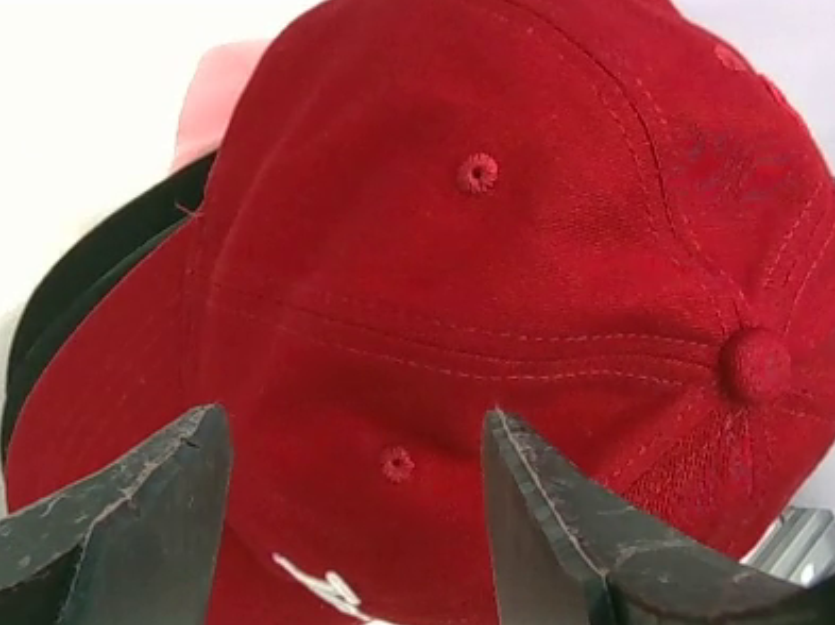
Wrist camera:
How far away is the red hat from the hand's fingertips (m)? -> 0.062 m from the fingertips.
